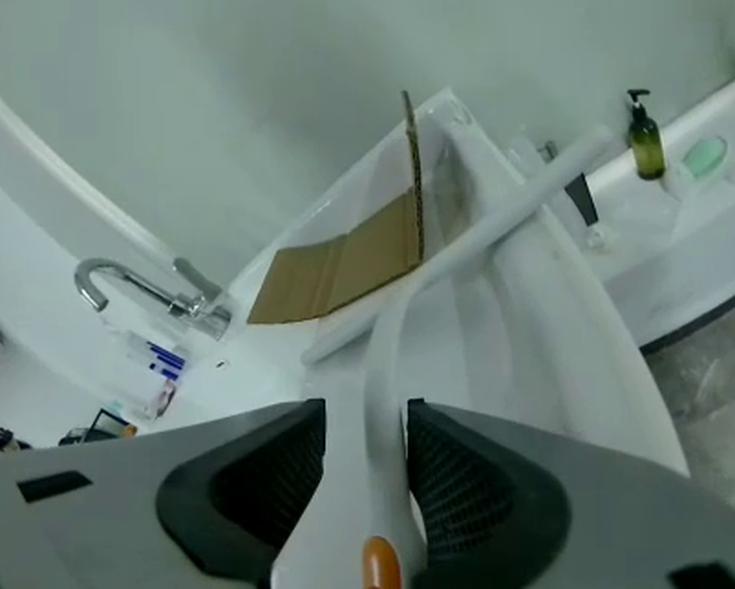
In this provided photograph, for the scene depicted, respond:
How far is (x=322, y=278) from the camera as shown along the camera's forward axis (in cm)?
29.5

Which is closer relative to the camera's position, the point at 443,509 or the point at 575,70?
the point at 443,509

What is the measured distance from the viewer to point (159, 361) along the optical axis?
58.2 cm

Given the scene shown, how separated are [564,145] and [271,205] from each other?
1.933 ft

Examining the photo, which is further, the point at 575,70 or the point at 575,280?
the point at 575,70

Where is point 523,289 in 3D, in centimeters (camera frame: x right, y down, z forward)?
(7.4, -0.1, 12.1)

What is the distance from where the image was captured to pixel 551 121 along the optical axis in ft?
1.188

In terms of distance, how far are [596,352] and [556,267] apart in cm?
5.0

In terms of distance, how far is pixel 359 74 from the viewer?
34.6cm

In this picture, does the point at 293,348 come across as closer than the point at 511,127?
Yes

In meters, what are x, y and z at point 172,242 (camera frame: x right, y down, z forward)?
(-0.537, -0.131, 0.656)

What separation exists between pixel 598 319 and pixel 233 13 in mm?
560

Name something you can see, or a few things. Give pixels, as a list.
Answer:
- squeegee [386, 355]

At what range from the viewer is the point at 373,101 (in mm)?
377

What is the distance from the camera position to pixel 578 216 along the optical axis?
0.374 metres

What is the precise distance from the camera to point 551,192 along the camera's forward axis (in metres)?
0.119

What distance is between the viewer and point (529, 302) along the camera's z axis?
4.69 inches
